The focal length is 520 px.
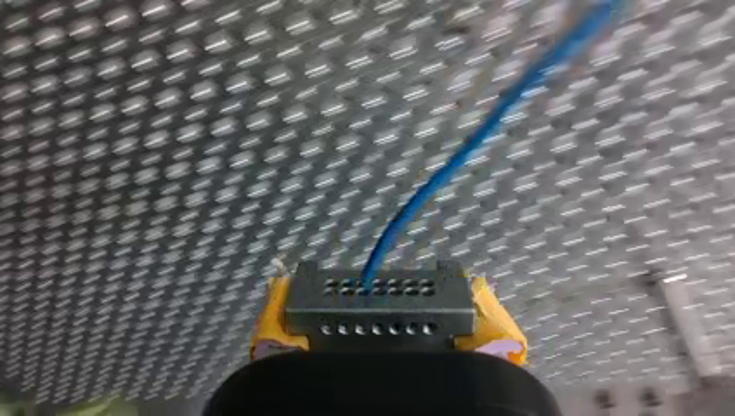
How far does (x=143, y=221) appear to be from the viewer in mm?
313

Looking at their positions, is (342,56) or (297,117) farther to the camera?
(297,117)

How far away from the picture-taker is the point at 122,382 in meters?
0.442

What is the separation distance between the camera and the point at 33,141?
0.932 ft

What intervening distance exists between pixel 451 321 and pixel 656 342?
0.270 m

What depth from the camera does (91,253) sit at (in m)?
0.339

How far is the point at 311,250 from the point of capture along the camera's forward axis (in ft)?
1.018

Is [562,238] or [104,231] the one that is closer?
[562,238]

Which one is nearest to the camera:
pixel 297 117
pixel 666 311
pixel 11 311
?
pixel 297 117

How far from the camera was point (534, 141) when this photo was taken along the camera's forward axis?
9.65 inches

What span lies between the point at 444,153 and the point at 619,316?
0.154 m

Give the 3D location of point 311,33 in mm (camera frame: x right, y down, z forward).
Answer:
(-25, -81, 226)

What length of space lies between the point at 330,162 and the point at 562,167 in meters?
0.114

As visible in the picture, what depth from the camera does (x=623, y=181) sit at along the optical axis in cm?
25.3

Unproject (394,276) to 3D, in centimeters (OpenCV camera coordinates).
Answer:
(0.6, 1.3, 12.1)

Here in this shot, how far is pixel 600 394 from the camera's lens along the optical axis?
0.363 meters

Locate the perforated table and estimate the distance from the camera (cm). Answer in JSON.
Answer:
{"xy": [174, 130], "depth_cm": 26.8}

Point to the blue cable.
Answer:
[468,148]

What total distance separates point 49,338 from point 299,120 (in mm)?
304
